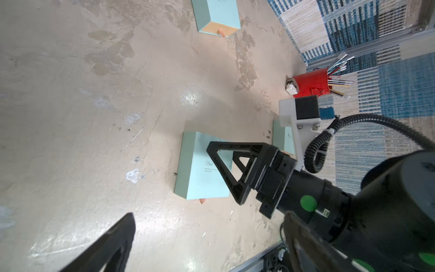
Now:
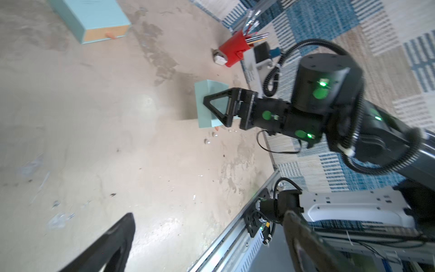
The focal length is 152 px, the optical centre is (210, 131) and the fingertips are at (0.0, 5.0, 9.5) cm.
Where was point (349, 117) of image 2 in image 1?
out of view
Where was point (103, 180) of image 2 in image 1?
[173, 156]
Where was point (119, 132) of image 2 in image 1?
[196, 120]
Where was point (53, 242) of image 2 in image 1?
[123, 193]
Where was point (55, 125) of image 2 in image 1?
[159, 91]
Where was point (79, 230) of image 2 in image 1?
[143, 192]
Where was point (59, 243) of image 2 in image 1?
[127, 196]
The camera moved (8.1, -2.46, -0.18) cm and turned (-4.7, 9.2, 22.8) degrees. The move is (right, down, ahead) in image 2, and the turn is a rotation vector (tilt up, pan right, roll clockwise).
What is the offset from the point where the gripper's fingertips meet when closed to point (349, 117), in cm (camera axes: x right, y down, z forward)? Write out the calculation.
Match in image 1: out of view, so can't triangulate
Estimated depth ~ 21.5 cm
Right of the camera ~ 19.8 cm
Down from the camera ~ -1.9 cm
Offset = (right, down, depth) - fingertips = (19.8, -1.9, 21.5) - (0.0, 5.0, 9.5) = (19.8, -6.9, 12.0) cm
Between the fingers? no
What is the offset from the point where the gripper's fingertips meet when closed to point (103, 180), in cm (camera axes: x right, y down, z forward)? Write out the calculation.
Match in image 1: (173, 156)
Lens distortion: small
Without the rotation = (173, 156) rotated by (4.7, -9.2, -22.8) degrees = (158, 162)
Disparity in x = 158 - 103 = 55 px
Pixels from centre = 158 - 210 = -52 px
Depth = (focal length * move right - pixels from centre * move ahead) / disparity = (152 * 8.1 - (-52) * (-0.18)) / 55 = (1231.2 - 9.36) / 55 = 1221.84 / 55 = 22.2 cm
Right of the camera ~ -15.5 cm
Down from the camera ~ 6.6 cm
Offset = (right, down, depth) - fingertips = (-15.5, 6.6, 22.2) - (0.0, 5.0, 9.5) = (-15.5, 1.6, 12.7) cm
Between the fingers? no
